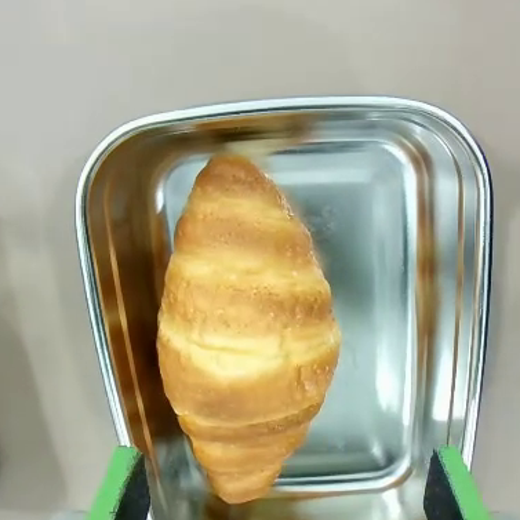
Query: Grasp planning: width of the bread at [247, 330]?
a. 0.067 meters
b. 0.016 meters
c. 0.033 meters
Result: a
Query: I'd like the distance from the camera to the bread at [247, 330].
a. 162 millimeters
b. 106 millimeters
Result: a
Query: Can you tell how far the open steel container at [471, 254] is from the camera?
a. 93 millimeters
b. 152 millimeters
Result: b
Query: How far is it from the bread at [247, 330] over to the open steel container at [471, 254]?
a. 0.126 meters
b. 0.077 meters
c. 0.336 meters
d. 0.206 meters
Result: b
